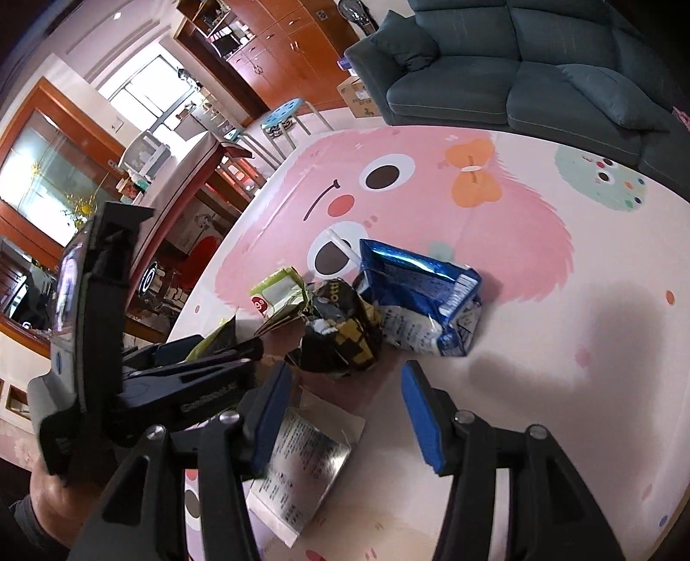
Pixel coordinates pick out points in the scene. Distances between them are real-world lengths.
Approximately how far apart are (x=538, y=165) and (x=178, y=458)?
33.5 centimetres

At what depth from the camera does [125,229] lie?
0.081m

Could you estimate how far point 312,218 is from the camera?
0.304 m

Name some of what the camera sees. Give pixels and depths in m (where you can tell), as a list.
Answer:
- blue stool (283, 113): 1.243 m
- dark teal sofa (539, 74)
- bright window (142, 86)
- cartoon-printed table (561, 345): 0.132 m

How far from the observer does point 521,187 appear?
0.191 metres

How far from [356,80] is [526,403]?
2042 millimetres

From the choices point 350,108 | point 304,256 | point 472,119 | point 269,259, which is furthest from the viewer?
point 350,108

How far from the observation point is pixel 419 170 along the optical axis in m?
0.257

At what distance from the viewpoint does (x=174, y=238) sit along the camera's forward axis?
1.431m

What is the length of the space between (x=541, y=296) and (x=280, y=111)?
5.538 feet

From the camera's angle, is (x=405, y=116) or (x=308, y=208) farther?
(x=405, y=116)

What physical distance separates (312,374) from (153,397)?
0.146 meters

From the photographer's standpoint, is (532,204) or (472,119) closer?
(532,204)

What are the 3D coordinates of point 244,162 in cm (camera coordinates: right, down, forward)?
(-87.0, -115.5, 192.3)

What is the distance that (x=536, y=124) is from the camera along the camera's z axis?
629mm

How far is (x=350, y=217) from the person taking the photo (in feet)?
0.899

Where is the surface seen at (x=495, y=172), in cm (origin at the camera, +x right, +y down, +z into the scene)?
(14.8, -12.4, 21.1)

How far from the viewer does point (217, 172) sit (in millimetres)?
1045
